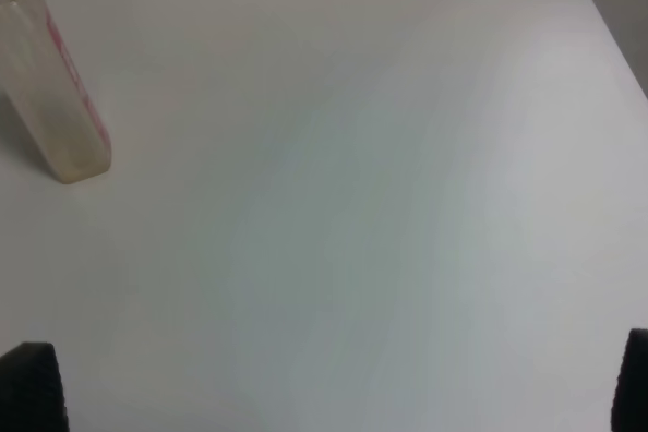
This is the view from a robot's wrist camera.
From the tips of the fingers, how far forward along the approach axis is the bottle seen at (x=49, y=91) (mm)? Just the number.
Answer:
281
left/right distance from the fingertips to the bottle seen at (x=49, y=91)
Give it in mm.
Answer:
left by 158
